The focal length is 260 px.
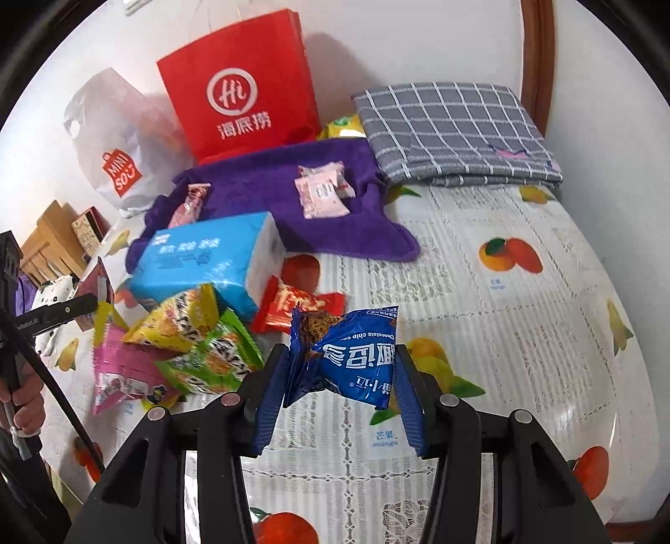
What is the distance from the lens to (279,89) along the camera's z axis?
0.967 feet

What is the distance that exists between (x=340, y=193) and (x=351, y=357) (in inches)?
9.90

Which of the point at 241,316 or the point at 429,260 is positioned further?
the point at 429,260

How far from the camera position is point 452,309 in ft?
0.68

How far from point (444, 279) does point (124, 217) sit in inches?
24.88

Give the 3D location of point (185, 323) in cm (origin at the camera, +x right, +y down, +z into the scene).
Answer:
(-11.9, 3.0, 17.2)

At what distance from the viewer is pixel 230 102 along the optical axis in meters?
0.30

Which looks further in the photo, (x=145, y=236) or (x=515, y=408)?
(x=145, y=236)

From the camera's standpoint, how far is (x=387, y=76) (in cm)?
37.2

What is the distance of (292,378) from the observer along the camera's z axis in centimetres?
10.5

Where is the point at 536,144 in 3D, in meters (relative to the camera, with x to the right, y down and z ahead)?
(0.355, -0.255, 0.312)

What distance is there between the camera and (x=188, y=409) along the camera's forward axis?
0.579 ft

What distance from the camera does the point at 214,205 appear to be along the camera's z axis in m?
0.35

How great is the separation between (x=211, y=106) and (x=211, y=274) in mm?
318

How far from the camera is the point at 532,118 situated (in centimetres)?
36.1

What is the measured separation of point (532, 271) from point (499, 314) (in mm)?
74

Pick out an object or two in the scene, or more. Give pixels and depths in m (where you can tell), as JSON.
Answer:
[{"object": "table", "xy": [523, 334], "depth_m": 0.180}, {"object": "red wrapper", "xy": [291, 304]}, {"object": "purple towel", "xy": [268, 188], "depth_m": 0.352}, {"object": "folded grey checked cloth", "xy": [456, 129], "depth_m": 0.334}, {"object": "blue chocolate chip cookie packet", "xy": [356, 356], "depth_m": 0.104}, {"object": "light-blue tissue pack", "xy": [209, 260], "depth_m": 0.195}]

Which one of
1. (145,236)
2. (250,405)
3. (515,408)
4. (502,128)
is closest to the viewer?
(250,405)
